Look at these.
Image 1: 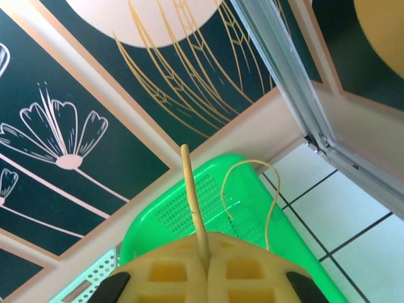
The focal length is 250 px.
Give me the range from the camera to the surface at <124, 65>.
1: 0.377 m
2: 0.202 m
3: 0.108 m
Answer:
1
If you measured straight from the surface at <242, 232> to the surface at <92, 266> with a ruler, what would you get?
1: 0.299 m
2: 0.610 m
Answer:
1
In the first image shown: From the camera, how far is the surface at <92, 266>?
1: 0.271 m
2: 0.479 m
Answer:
2
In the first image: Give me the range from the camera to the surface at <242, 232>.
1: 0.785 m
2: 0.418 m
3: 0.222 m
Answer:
2
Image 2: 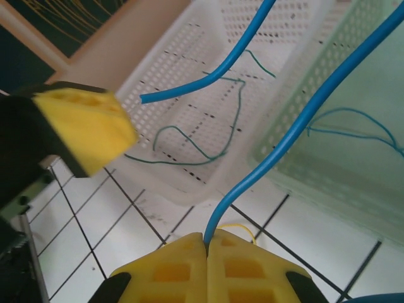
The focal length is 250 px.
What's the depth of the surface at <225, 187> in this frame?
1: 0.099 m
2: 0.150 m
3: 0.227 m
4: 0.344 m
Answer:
4
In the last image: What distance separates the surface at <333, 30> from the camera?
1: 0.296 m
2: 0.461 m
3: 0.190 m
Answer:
1
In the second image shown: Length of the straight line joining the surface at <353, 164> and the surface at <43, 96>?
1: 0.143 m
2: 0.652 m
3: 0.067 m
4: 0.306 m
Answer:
4
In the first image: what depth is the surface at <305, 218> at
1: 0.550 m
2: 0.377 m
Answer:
2
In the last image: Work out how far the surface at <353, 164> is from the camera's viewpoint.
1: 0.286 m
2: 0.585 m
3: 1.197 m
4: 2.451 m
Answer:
1
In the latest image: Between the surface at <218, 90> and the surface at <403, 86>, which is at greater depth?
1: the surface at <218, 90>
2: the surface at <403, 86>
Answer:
1
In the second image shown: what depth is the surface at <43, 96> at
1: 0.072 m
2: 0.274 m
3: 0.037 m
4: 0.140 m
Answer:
4
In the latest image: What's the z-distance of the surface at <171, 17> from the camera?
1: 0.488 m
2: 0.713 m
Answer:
2
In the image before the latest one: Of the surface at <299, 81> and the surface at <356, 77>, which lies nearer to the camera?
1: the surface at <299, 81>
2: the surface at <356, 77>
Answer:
2
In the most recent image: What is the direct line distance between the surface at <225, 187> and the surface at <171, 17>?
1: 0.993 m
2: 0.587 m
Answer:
2
